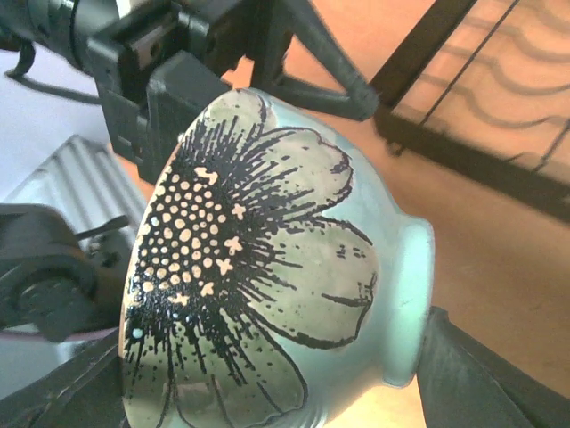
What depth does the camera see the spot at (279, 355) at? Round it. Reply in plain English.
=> 0.07 m or so.
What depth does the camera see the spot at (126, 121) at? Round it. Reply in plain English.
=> 0.15 m or so.
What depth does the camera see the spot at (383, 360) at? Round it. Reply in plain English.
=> 0.09 m or so.
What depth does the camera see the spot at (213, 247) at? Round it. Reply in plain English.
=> 0.08 m or so.
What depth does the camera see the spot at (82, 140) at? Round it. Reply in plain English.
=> 0.53 m or so.
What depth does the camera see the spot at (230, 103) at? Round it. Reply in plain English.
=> 0.09 m or so.
